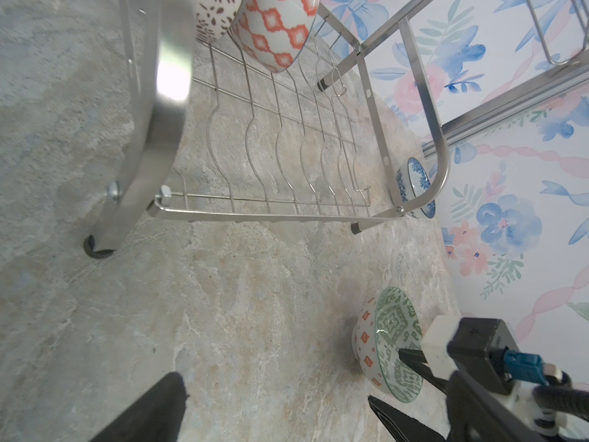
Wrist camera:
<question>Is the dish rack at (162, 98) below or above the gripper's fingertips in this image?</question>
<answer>above</answer>
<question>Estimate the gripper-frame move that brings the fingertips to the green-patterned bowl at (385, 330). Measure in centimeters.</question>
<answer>right by 9.8 centimeters; down by 19.3 centimeters; forward by 21.1 centimeters</answer>
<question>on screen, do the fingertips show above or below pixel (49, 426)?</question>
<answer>above</answer>
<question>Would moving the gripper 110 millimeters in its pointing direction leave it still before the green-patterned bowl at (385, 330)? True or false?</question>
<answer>true</answer>
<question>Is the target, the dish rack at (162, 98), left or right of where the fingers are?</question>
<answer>left</answer>
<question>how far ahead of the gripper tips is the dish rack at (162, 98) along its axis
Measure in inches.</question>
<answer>1.4 inches</answer>
